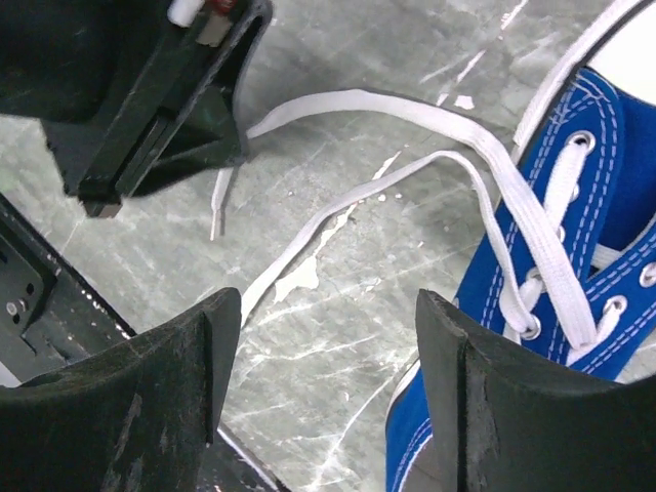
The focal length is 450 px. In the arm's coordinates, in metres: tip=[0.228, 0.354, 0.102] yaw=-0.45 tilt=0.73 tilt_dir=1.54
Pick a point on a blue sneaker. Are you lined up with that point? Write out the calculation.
Blue sneaker: pixel (642, 153)
Going straight down, the gripper lands at: (395, 244)
Error right in the image ~ 0.097 m
Error up in the image ~ 0.048 m
Image right, in the arm's axes = (cos(yaw), sin(yaw)) = (cos(-0.45), sin(-0.45)) = (0.900, -0.435)
Image up, in the arm's axes = (-sin(yaw), cos(yaw)) = (0.435, 0.900)
Move = error right * image right + error up * image up = 0.097 * (0.900, -0.435) + 0.048 * (0.435, 0.900) = (0.108, 0.001) m
New position = tip + move = (0.228, 0.354) + (0.108, 0.001) = (0.336, 0.355) m
Length of the move = sqrt(0.108**2 + 0.001**2) = 0.108 m
Lined up (within 0.02 m)? 0.108 >= 0.02, so no
